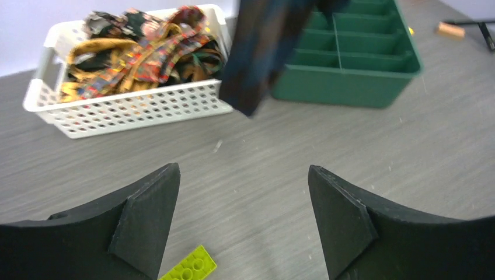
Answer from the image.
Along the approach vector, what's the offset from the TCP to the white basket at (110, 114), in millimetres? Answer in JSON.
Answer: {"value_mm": 189}
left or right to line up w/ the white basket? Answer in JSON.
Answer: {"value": "left"}
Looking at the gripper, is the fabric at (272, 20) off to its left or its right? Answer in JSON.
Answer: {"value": "right"}
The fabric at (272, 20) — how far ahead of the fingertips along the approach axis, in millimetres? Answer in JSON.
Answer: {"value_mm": 95}
